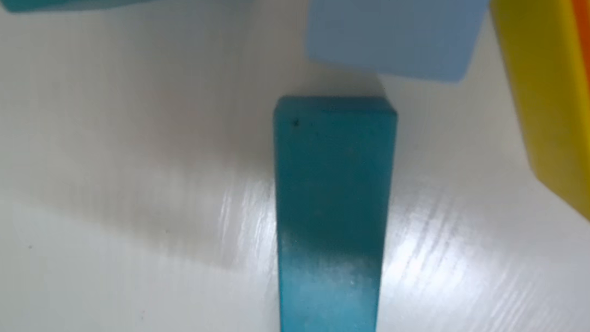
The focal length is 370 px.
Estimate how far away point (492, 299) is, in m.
0.122
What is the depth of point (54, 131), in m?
0.101
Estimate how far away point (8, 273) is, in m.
0.121
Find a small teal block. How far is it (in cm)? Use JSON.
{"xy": [336, 135], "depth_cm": 8.6}
